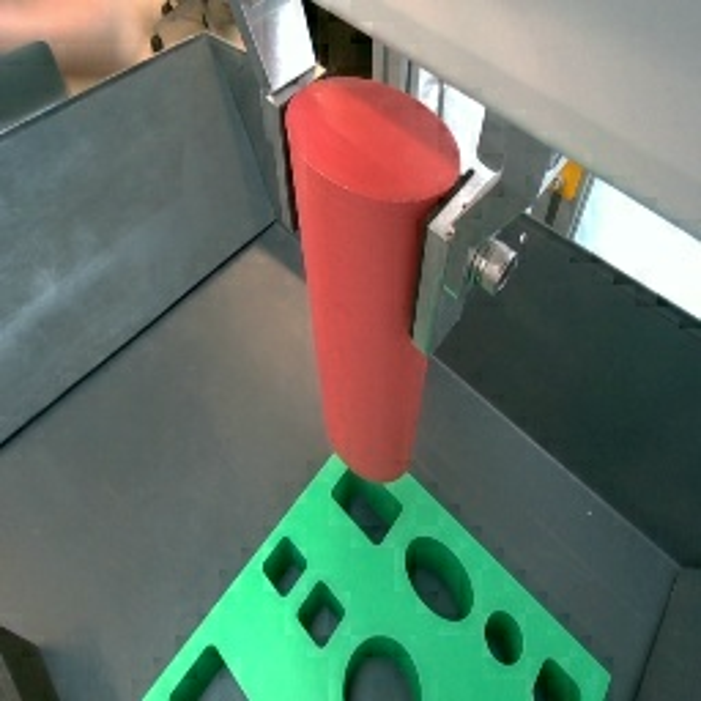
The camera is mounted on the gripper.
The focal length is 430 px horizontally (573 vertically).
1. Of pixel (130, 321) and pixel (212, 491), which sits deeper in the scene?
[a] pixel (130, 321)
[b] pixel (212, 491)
a
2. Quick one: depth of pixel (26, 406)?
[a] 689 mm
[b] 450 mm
b
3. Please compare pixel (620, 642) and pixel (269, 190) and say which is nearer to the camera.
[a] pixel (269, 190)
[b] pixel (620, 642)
b
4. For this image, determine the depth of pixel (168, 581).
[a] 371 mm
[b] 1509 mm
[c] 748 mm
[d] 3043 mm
a
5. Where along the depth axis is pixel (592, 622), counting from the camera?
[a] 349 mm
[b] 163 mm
a
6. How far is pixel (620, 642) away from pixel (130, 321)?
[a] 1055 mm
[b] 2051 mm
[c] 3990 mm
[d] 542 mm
d
